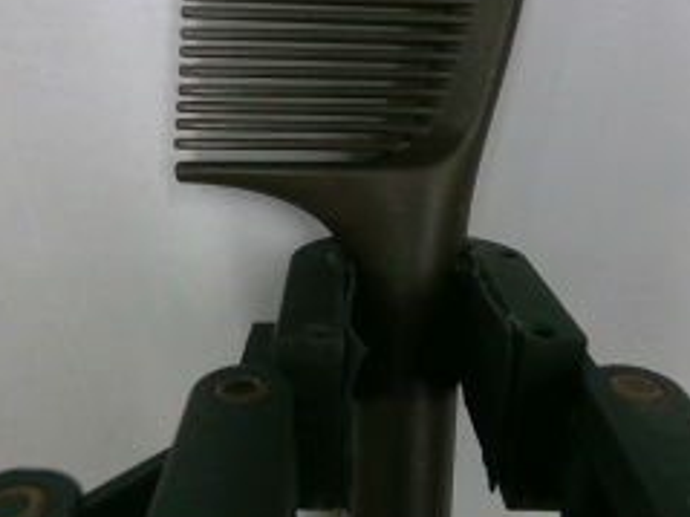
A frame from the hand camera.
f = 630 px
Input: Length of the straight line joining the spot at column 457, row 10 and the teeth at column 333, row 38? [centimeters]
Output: 1.6
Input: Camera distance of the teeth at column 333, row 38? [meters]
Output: 0.081
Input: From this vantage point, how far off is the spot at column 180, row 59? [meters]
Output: 0.095
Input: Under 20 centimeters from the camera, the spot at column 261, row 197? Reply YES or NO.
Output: YES
